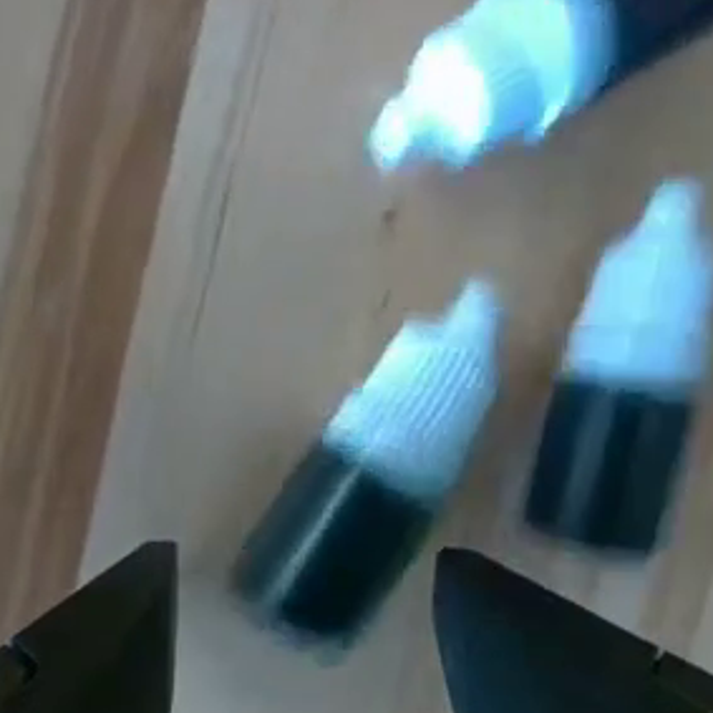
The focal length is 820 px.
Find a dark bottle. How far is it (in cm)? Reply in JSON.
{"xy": [621, 416], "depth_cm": 10.1}
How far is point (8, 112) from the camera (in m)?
0.101
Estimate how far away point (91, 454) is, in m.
0.111
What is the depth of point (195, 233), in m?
0.109
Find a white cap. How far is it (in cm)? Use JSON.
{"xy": [641, 333], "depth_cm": 10.1}
